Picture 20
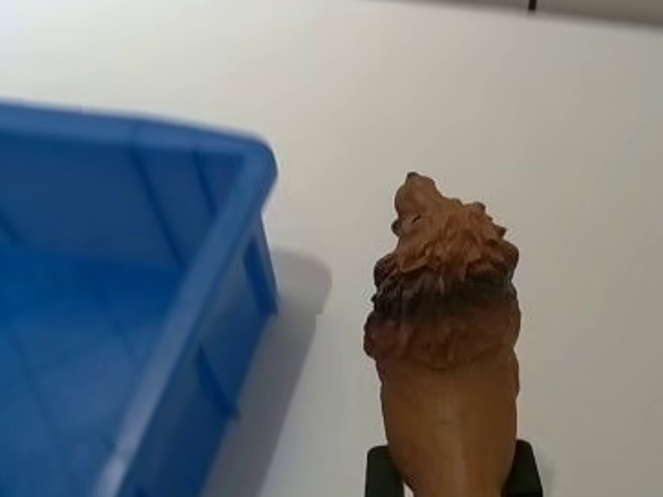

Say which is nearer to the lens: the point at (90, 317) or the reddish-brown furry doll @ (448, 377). the reddish-brown furry doll @ (448, 377)
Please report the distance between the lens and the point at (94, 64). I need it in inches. ~16.6in
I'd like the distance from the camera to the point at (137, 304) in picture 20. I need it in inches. ~11.9in
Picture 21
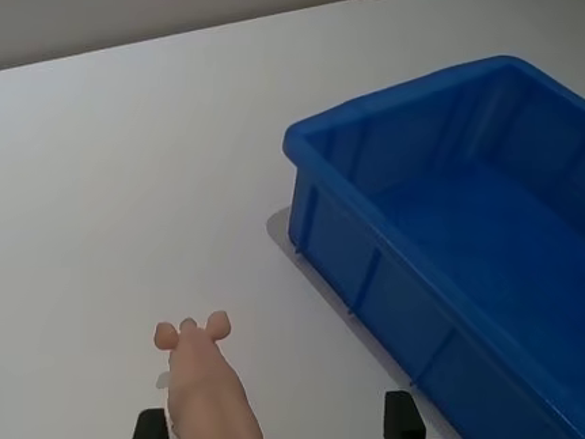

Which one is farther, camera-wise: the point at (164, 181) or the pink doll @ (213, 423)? the point at (164, 181)
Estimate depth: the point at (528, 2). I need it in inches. ~23.0in
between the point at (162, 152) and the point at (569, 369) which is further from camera the point at (162, 152)
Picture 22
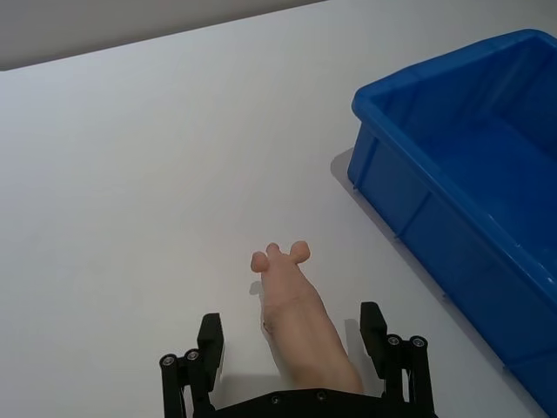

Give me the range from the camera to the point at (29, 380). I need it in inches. ~6.7in
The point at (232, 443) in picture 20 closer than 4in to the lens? no
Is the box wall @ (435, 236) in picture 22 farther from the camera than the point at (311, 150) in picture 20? no
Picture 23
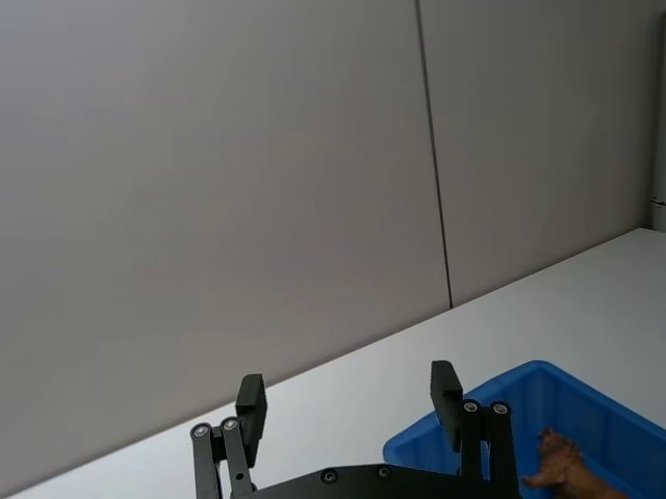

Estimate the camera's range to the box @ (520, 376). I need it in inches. ~14.3in
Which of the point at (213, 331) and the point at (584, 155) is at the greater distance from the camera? the point at (584, 155)
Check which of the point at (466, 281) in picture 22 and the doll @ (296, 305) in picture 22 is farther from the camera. the point at (466, 281) in picture 22
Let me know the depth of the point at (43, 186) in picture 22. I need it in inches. ~9.1in
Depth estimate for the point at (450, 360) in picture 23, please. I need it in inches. ~20.0in
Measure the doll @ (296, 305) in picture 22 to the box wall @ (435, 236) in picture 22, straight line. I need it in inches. ~3.7in
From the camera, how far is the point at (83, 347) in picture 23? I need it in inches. ~16.9in
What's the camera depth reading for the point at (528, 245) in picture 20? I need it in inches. ~12.0in
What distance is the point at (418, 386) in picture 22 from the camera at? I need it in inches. ~5.5in
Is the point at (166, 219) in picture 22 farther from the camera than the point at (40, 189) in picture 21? no
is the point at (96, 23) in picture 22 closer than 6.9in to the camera no
